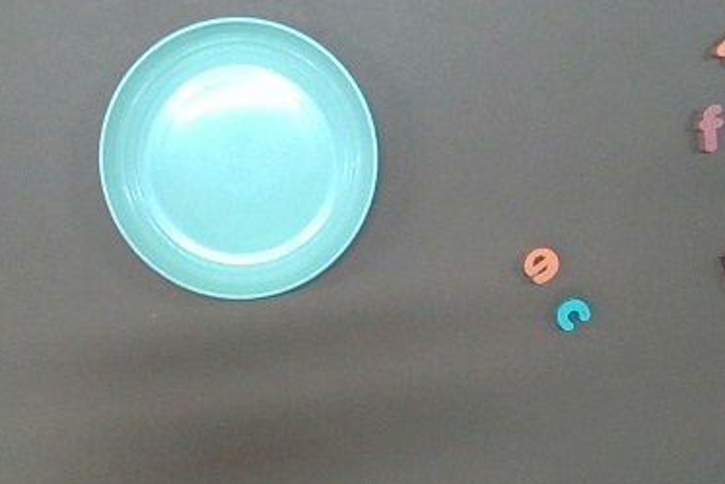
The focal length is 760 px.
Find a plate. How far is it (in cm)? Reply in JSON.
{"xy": [240, 133], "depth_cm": 54.8}
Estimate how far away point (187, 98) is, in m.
0.543
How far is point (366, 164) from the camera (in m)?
0.536
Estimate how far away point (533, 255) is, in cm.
56.3
